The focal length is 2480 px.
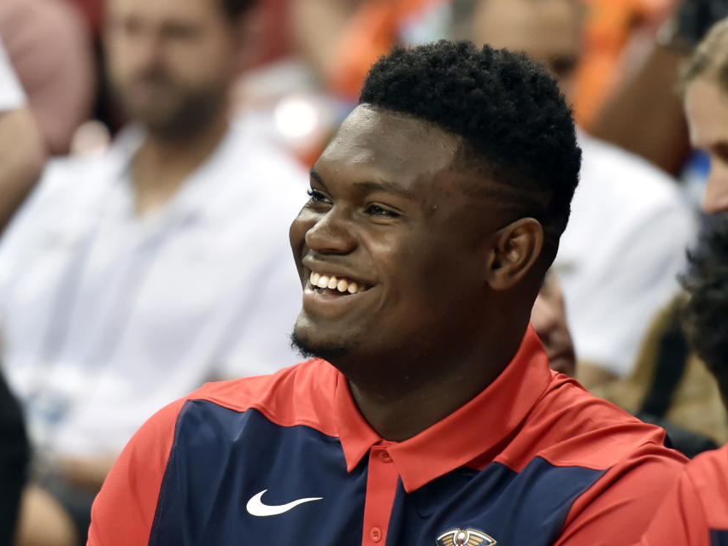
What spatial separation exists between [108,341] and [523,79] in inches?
168

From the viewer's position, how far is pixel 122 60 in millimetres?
8252

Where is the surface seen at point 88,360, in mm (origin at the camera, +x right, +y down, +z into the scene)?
(-855, 271, 7678)

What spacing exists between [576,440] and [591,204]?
4111 millimetres

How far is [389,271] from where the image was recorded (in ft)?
11.2

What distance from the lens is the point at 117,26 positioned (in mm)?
8283

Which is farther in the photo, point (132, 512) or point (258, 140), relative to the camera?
point (258, 140)

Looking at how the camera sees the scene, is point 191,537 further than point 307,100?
No

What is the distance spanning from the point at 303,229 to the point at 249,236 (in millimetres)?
3954

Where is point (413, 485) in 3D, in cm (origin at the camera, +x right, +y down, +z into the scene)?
(7, 29, 337)

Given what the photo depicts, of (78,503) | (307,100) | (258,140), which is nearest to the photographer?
(78,503)

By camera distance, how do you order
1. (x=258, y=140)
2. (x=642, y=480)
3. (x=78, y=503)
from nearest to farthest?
(x=642, y=480)
(x=78, y=503)
(x=258, y=140)

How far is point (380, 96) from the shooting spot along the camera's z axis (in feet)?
11.5

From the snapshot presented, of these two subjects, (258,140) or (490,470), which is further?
(258,140)

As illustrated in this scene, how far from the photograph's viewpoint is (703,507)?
2.94 m

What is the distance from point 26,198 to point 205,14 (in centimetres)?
295

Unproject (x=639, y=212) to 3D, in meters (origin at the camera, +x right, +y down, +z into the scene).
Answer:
(0.80, -0.18, 7.19)

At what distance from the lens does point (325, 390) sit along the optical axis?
3748 millimetres

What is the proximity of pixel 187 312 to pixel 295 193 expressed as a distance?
0.55 m

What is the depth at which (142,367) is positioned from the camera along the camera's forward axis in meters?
7.42

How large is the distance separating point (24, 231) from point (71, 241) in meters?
0.53

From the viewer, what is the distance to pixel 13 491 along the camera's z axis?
17.7ft

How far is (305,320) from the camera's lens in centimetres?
351
